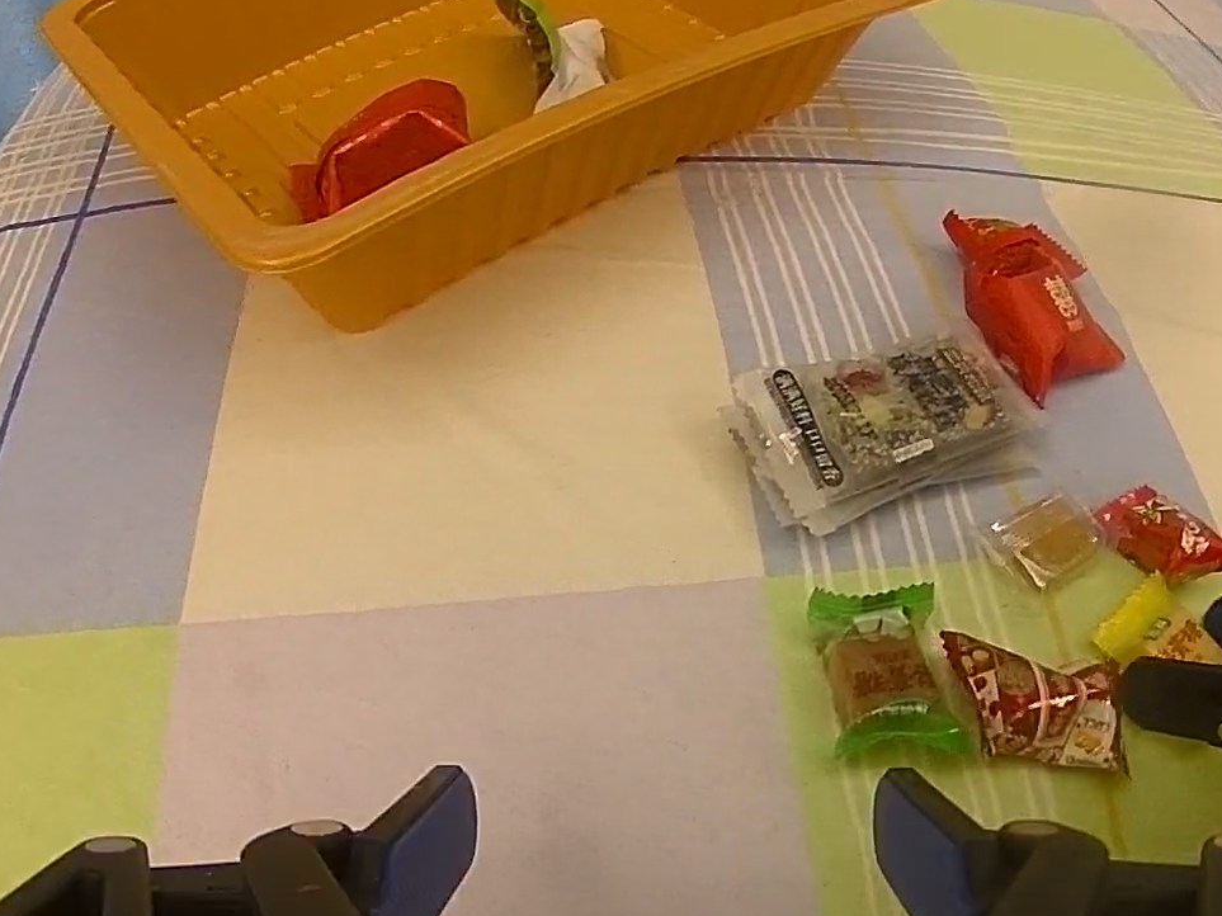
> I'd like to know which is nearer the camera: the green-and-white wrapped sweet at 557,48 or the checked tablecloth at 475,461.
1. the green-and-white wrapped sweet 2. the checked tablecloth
2
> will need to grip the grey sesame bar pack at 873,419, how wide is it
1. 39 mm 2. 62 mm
1
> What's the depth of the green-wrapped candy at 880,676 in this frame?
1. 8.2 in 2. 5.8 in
1
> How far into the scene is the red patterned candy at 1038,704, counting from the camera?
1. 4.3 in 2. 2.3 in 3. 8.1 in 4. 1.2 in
3
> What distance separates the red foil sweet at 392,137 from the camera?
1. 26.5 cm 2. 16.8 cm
1
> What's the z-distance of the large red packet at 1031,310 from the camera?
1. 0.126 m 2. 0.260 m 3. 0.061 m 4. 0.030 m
2
